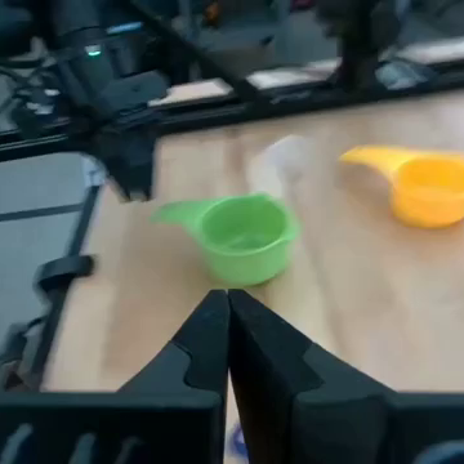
The horizontal offset in the image from the tool tip to the yellow cup at (437, 179) is 8 inches right.
Distance from the fingertips to the green cup at (242, 230): 11 inches.
The forward distance from the fingertips along the approach axis to the yellow cup at (437, 179) is 11 inches.
